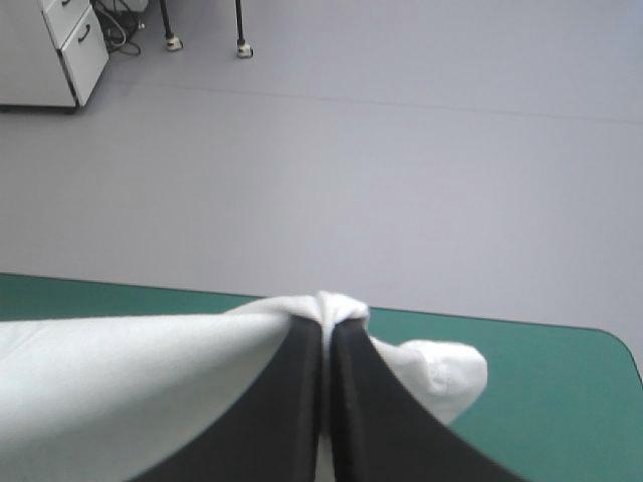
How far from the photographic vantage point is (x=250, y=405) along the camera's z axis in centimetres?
7.9

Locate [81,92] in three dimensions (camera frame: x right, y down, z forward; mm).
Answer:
(-987, -516, 2068)

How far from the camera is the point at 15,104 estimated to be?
2.038m

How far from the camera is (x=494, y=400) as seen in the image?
1.660 feet

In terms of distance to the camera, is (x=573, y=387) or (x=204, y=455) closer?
(x=204, y=455)

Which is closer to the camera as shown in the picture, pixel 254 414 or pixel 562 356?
pixel 254 414

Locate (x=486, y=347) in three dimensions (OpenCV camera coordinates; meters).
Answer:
(0.182, 0.143, 0.548)

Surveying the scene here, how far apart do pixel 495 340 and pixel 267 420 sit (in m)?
0.532

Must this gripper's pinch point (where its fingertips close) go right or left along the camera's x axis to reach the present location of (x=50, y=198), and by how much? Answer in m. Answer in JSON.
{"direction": "left", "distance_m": 0.888}

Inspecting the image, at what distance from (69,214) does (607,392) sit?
154.9cm

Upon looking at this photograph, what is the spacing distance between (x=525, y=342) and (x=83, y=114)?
6.330 ft

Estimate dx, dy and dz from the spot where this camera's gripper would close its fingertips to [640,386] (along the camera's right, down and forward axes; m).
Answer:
(0.335, 0.146, 0.404)

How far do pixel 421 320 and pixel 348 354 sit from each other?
1.615 ft

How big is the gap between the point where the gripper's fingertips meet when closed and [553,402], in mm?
478

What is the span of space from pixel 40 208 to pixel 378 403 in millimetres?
1784

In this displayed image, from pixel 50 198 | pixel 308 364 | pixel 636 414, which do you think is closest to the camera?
pixel 308 364

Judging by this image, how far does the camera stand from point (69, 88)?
199.7cm

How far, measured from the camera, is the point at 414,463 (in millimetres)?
63

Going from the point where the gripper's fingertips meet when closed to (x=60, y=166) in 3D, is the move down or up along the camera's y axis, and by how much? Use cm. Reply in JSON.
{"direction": "up", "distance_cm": 21.3}

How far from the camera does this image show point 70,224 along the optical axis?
61.72 inches

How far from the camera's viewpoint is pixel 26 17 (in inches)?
69.85

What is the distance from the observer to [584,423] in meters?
0.495

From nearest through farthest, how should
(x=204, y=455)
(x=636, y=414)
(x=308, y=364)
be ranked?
(x=204, y=455), (x=308, y=364), (x=636, y=414)

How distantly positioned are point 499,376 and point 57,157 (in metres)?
1.744

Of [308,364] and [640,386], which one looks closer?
[308,364]

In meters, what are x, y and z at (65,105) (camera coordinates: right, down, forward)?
(-1.049, -0.460, 2.060)

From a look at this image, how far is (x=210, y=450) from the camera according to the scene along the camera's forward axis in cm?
6.6
